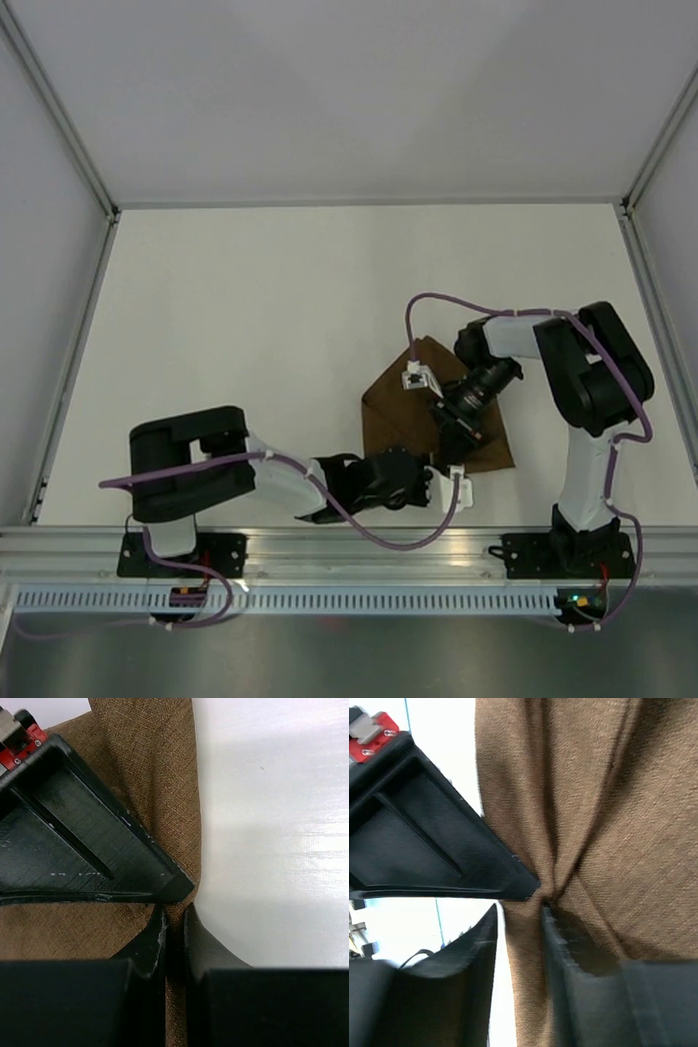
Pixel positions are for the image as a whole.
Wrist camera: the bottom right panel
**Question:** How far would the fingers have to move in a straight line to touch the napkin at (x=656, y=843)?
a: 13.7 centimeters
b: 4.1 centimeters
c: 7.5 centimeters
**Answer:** c

